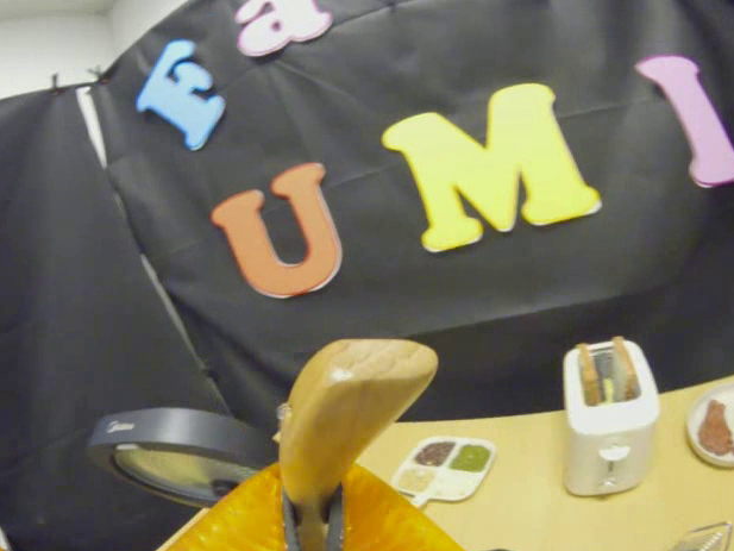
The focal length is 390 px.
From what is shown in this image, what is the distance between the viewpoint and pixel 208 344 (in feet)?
3.185

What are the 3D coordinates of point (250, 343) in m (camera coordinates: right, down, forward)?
(-0.291, 0.192, 0.914)

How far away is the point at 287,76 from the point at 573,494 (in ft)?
3.377

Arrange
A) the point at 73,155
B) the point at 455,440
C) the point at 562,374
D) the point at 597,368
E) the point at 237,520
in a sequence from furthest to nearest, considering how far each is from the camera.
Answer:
the point at 73,155, the point at 562,374, the point at 455,440, the point at 597,368, the point at 237,520

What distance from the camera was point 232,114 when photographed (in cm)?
78.2

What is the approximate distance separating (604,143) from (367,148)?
488mm

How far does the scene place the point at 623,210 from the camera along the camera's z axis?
0.607 meters

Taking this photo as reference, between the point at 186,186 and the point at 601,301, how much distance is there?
99.6cm

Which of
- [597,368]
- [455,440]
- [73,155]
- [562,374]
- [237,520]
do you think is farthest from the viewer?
[73,155]

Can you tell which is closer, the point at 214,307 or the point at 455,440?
the point at 455,440

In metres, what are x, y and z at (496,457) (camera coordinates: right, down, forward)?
(0.241, 0.347, 0.570)

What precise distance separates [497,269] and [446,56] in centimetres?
49.8

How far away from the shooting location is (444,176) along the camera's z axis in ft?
2.358

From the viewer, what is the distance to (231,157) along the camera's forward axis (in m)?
0.817

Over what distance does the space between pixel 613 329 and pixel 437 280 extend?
402 millimetres

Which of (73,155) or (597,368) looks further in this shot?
(73,155)

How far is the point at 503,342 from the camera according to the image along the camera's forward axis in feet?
2.447

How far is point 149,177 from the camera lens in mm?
881

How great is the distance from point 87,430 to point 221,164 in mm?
830

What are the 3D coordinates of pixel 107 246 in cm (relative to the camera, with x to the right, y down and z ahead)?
(-68.2, -10.5, 84.8)

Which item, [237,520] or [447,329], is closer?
[237,520]

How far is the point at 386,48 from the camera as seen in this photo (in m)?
0.661

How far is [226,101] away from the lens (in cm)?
77.2
